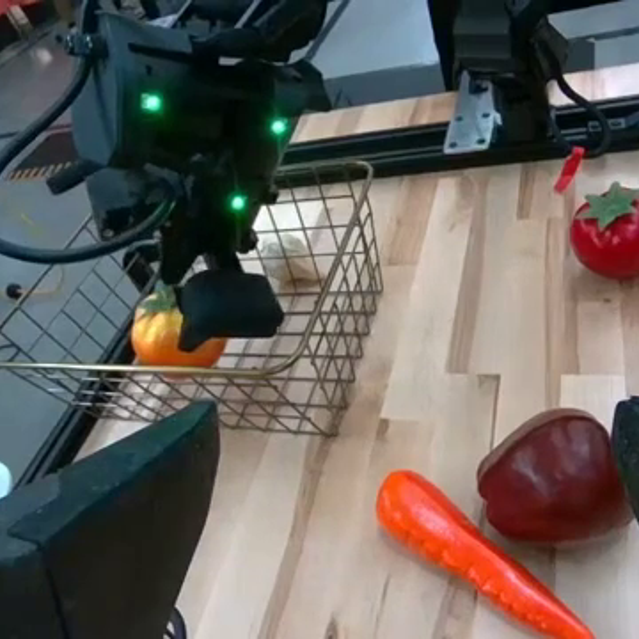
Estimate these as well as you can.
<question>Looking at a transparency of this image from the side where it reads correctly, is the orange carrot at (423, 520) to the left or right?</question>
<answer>right</answer>
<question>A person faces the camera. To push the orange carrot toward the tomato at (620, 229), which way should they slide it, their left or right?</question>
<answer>left</answer>
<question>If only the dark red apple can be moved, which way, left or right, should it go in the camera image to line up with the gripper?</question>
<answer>left</answer>
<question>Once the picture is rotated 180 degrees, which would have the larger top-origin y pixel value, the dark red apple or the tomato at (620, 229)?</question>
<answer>the tomato</answer>
